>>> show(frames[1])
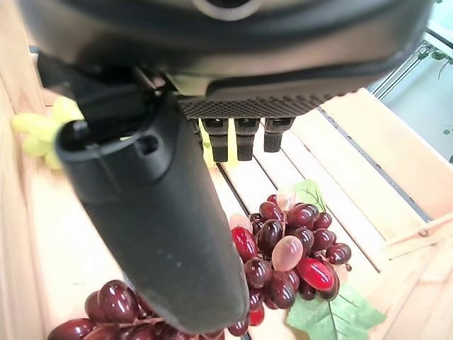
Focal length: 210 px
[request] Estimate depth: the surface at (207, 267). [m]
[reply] 0.073 meters
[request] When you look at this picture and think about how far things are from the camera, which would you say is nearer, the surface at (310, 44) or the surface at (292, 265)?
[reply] the surface at (310, 44)
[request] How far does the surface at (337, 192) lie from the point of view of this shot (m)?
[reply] 0.306 meters
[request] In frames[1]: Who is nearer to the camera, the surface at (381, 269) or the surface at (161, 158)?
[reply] the surface at (161, 158)
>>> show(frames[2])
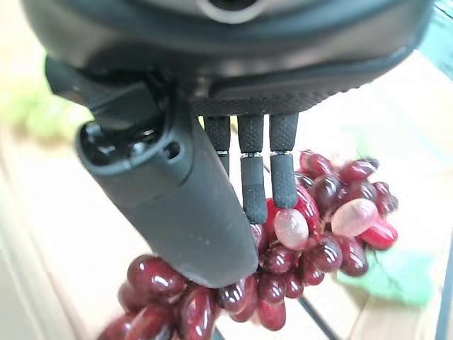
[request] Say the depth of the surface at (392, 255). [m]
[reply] 0.183 meters
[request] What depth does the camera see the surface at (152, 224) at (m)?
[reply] 0.063 meters
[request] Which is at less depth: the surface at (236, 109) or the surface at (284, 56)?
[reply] the surface at (284, 56)
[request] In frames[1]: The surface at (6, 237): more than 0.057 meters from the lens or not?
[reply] yes
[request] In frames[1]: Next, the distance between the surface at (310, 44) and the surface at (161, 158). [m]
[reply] 0.042 meters
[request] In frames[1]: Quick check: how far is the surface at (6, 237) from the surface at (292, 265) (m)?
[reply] 0.183 meters
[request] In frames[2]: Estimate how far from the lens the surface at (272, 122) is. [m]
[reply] 0.118 meters
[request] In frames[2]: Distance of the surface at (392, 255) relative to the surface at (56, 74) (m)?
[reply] 0.245 meters
